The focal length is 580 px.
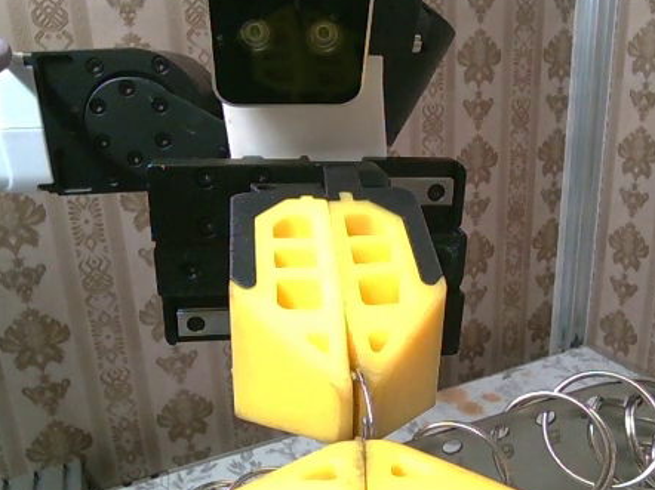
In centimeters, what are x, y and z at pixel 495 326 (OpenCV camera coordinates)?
(26.0, 12.6, 88.0)

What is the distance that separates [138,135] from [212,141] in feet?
0.094

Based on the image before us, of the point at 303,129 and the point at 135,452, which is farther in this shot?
the point at 135,452

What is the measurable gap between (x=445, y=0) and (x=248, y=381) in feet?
2.251

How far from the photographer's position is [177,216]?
0.579ft

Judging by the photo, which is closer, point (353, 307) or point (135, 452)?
point (353, 307)

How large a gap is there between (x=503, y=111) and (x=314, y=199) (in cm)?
68.6

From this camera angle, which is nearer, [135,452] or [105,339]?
[105,339]

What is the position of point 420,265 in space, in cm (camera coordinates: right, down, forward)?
(2.3, 0.5, 14.0)

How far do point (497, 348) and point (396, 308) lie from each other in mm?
819

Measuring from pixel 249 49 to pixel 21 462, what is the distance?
660 millimetres

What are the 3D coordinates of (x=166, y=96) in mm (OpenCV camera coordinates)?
(-63, -58, 231)

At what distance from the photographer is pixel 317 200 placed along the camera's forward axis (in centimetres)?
16.1

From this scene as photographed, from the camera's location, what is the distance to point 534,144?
0.815 metres

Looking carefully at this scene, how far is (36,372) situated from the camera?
63.5cm

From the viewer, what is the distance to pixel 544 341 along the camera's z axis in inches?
36.67

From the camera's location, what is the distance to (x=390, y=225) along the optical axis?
152 mm

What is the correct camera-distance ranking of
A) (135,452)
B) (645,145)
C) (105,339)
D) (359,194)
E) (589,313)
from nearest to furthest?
(359,194)
(105,339)
(135,452)
(645,145)
(589,313)

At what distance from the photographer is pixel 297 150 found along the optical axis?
0.618ft

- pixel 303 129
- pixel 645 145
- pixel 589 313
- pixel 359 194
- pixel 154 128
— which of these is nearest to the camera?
pixel 359 194

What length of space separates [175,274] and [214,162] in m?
0.037

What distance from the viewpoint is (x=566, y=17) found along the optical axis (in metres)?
0.780

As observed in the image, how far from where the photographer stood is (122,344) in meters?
0.663
